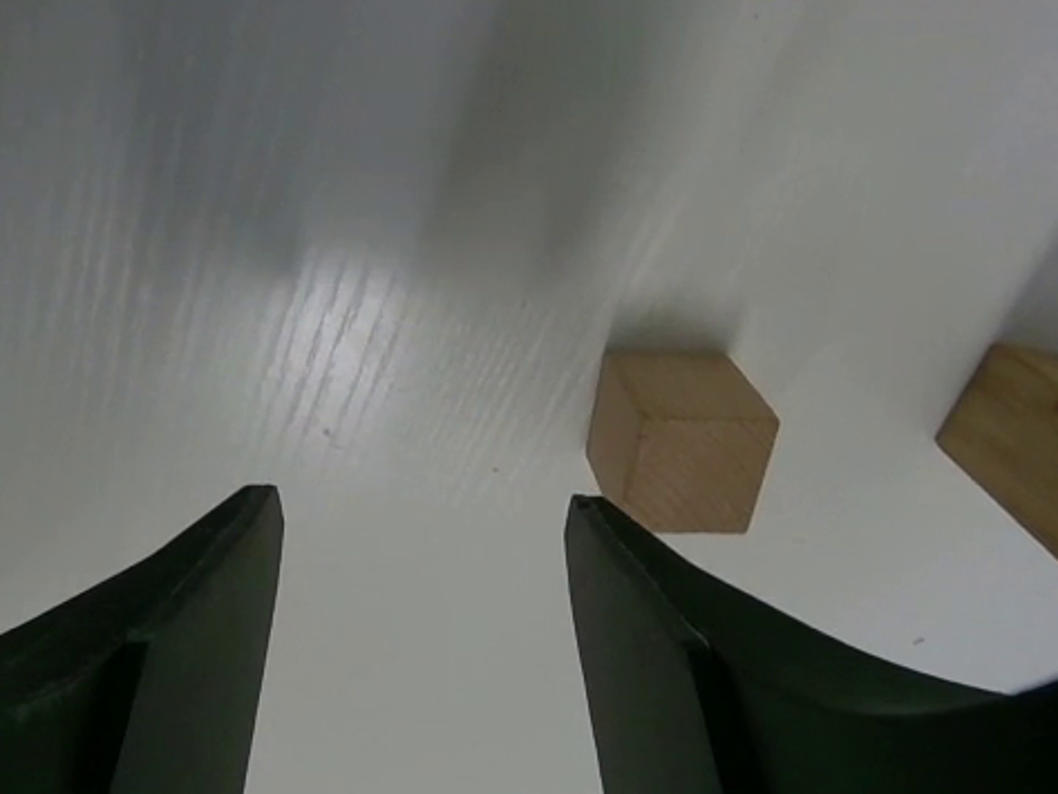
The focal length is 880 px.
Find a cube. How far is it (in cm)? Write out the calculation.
Location: (681, 439)
Endpoints: (592, 422), (767, 457)
Apparent span = √((767 − 592)² + (457 − 422)²) = 178 px
True span ≈ 3.9 cm
Distance from the camera = focal length × true span / apparent span = 880 × 3.9 / 178 = 19.3 cm
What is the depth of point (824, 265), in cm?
19.2
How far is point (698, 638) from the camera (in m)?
0.084
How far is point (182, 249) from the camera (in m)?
0.178
